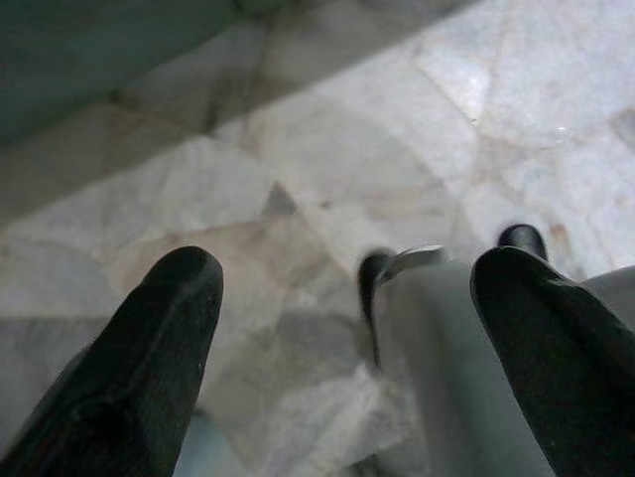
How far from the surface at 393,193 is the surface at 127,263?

17.2 inches

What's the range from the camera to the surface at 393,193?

24.2 inches

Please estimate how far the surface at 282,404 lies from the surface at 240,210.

12.5 inches

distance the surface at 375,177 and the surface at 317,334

10.3 inches

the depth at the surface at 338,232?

24.5 inches

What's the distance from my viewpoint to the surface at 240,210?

24.7 inches

